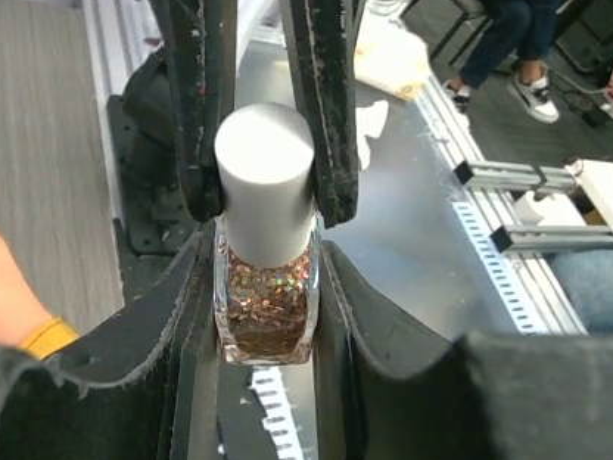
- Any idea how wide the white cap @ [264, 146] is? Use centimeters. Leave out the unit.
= 1.3
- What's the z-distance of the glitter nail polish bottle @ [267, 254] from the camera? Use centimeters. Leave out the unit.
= 10.3
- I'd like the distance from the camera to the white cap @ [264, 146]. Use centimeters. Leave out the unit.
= 8.8
